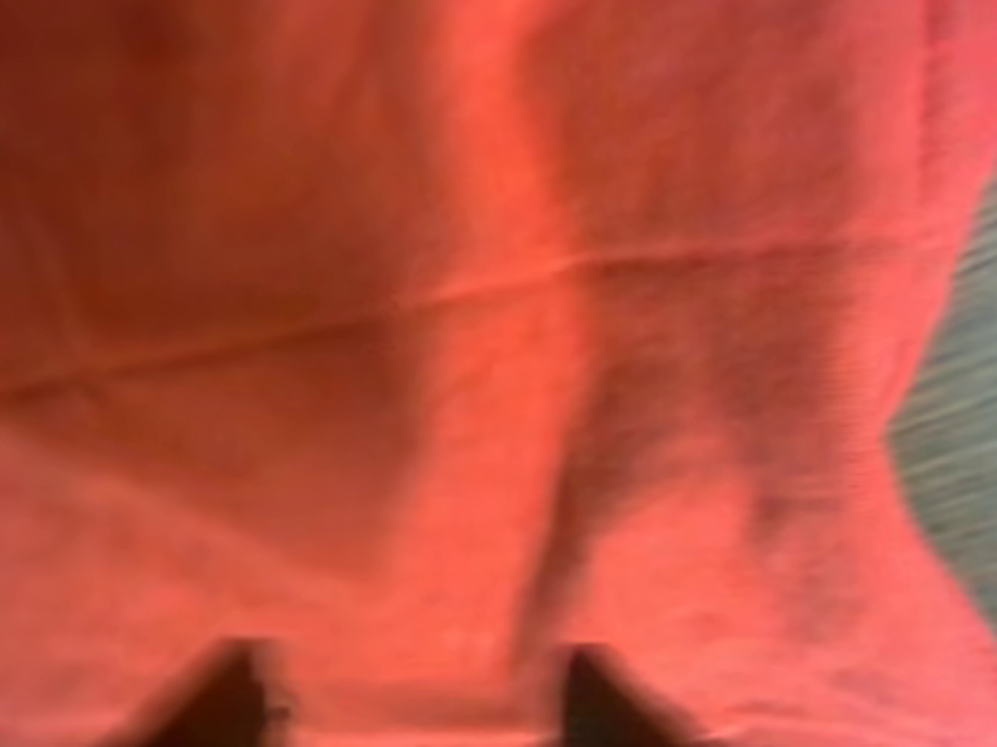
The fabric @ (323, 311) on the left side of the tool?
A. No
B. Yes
B.
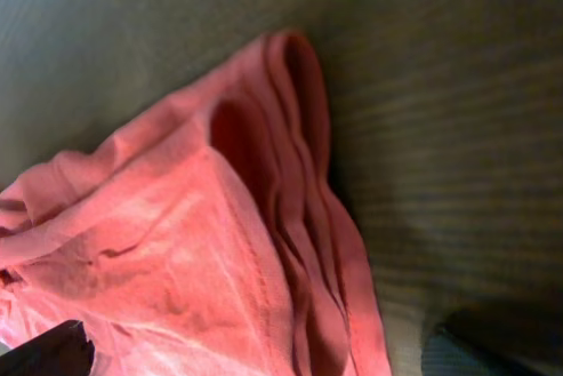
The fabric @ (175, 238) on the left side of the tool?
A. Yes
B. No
A.
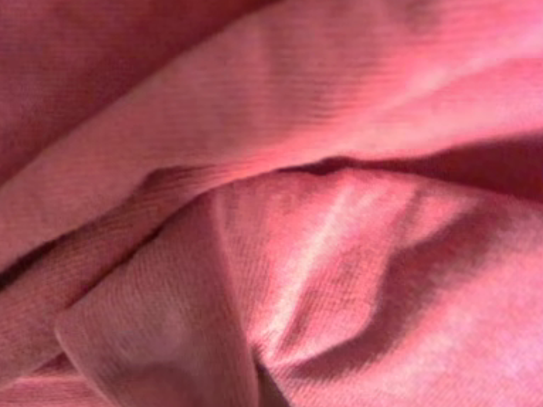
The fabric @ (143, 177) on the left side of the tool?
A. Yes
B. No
A.
